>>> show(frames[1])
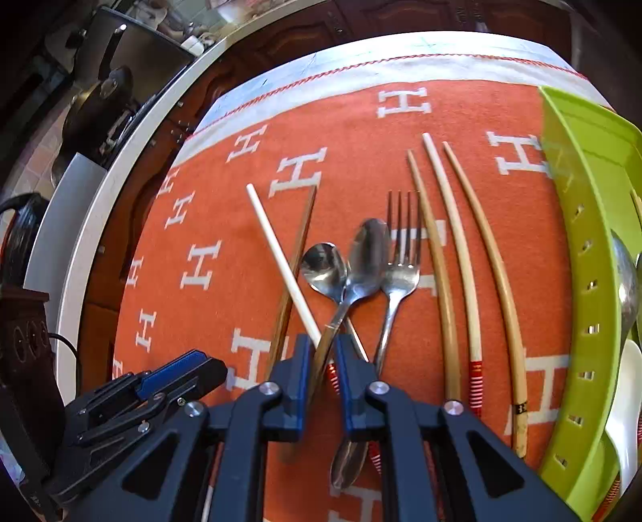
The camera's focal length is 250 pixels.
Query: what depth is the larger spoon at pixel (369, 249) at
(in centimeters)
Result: 13.2 cm.
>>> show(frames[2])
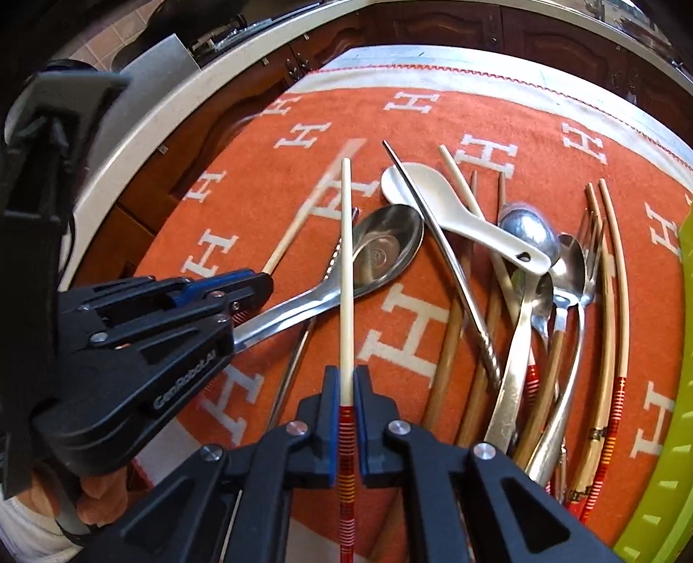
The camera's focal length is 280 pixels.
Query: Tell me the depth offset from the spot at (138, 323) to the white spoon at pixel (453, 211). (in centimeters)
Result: 6.2 cm.
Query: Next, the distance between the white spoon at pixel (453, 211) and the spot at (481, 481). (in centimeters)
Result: 13.4 cm.
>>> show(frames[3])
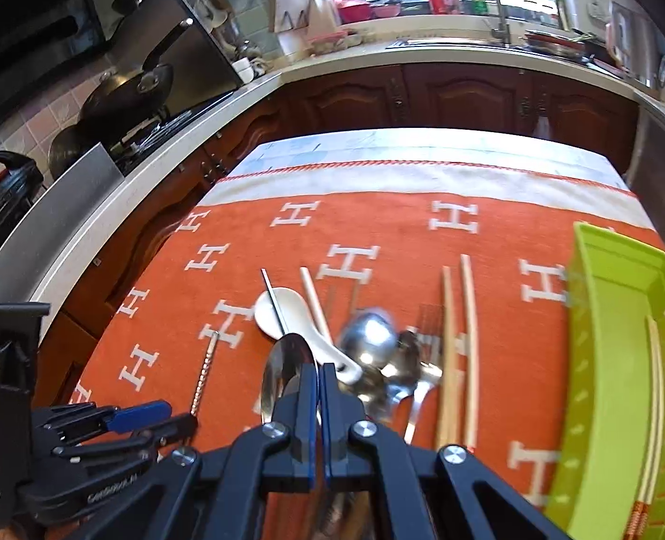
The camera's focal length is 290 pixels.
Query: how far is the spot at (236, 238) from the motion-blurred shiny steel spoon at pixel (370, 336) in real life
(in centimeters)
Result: 21.3 cm.
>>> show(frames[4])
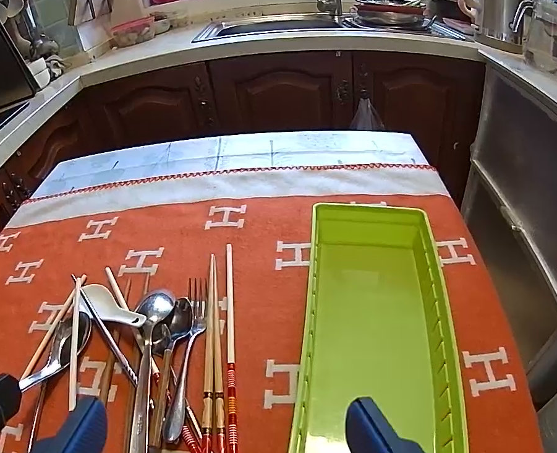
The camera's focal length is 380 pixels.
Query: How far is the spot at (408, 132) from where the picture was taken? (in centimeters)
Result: 101.7 cm.
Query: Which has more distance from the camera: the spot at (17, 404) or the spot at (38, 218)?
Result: The spot at (38, 218).
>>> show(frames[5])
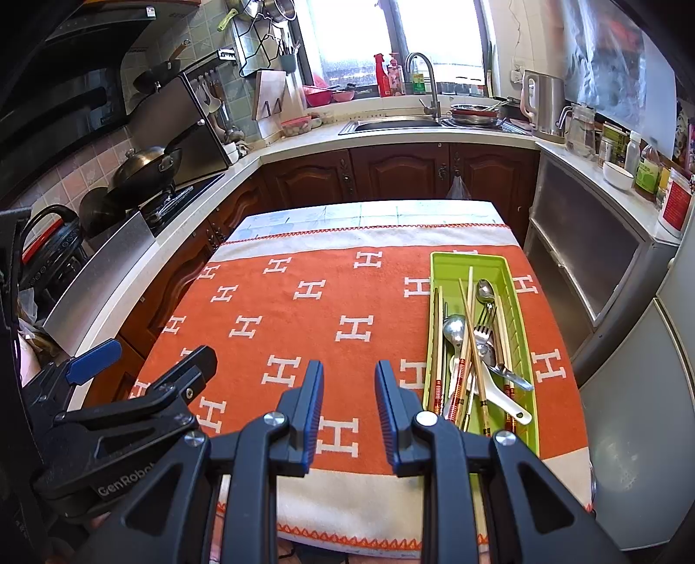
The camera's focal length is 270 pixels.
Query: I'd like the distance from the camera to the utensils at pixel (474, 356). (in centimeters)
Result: 26.8 cm.
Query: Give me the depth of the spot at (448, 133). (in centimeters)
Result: 75.1 cm.
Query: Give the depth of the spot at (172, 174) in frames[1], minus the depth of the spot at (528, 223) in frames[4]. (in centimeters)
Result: -41.1 cm.
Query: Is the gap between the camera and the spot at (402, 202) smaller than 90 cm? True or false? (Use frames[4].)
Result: True.
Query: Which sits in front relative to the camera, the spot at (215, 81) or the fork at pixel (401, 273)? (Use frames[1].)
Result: The fork at pixel (401, 273).
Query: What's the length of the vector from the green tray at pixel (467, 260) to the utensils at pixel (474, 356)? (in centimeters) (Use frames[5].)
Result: 16.1 cm.
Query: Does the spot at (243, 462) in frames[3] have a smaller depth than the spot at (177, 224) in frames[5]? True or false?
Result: True.
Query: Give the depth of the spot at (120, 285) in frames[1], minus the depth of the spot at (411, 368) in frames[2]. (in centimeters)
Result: 20.4 cm.
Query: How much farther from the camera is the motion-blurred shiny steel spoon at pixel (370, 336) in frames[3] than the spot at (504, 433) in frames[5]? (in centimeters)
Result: 12.4 cm.
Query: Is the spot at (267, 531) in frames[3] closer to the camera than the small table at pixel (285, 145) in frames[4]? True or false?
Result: True.
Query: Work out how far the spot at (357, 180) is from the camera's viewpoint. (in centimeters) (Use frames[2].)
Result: 19.6 cm.
